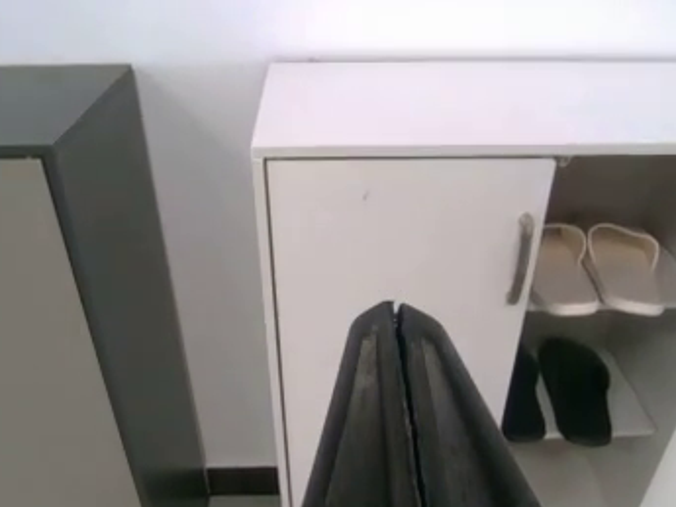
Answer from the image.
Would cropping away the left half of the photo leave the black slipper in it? yes
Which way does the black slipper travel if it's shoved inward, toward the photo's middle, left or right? left
